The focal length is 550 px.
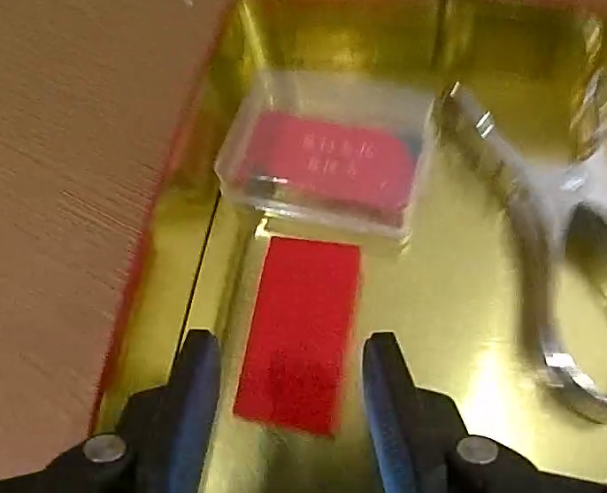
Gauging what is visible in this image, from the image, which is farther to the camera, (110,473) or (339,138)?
(339,138)

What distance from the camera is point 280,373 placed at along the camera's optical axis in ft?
0.507

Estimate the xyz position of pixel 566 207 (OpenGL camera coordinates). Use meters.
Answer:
(0.087, 0.011, -0.165)

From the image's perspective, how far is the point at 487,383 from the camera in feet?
0.548

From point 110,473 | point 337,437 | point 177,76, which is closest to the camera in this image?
point 110,473

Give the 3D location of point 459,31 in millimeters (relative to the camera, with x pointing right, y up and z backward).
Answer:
(57, 77, -181)

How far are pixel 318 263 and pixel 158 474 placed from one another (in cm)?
9.7

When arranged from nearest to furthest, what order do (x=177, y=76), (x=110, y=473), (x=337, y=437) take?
1. (x=110, y=473)
2. (x=337, y=437)
3. (x=177, y=76)

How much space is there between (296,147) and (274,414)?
88mm

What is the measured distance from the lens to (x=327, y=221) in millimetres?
178

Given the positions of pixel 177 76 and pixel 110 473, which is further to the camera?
pixel 177 76

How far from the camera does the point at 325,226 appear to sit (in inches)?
7.14

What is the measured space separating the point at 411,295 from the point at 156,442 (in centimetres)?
11.6

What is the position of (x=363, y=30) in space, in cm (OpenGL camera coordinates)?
(2.2, 7.8, -18.7)

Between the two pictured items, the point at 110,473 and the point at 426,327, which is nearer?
the point at 110,473

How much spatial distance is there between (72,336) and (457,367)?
14.2cm

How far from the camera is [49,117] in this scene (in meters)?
0.245

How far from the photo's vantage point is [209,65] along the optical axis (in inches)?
6.48

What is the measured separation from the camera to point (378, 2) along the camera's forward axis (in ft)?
0.580

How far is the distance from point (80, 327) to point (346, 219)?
11.1 cm

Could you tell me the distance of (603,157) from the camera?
0.164 m

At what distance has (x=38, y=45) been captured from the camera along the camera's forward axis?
0.884 ft

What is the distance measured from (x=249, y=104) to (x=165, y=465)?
13.9cm
